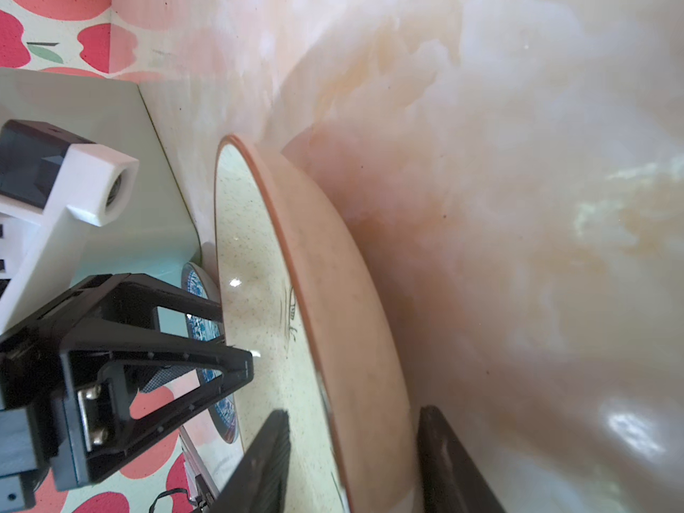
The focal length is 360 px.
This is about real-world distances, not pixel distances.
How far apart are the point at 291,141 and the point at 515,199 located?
0.366ft

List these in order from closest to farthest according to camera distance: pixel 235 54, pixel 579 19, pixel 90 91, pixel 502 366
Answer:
pixel 579 19 < pixel 502 366 < pixel 235 54 < pixel 90 91

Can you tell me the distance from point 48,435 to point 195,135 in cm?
21.7

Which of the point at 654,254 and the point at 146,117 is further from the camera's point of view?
the point at 146,117

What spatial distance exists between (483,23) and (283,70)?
104 mm

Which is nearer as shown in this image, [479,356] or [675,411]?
[675,411]

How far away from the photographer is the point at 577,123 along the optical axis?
7.0 cm

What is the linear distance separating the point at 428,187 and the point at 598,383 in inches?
2.38

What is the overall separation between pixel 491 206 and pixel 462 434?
0.069 metres

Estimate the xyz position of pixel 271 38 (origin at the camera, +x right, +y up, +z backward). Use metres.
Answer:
(-0.033, 0.097, -0.163)

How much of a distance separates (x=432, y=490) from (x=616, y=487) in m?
0.041

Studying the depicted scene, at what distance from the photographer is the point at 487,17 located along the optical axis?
80 millimetres

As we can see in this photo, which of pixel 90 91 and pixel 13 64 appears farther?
pixel 13 64

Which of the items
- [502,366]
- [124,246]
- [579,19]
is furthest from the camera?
[124,246]

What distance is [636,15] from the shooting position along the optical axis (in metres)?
0.058

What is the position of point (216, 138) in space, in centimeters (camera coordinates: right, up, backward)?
(-9.1, 8.1, -25.5)

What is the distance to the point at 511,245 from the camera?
0.290 feet

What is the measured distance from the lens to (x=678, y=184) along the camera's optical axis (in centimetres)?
6.0

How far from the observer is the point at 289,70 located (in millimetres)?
155

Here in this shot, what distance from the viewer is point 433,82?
96 millimetres

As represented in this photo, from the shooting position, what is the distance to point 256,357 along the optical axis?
19.6 cm

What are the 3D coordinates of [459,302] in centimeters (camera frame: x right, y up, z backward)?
(3.5, -1.2, -10.6)

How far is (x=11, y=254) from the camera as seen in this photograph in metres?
0.189
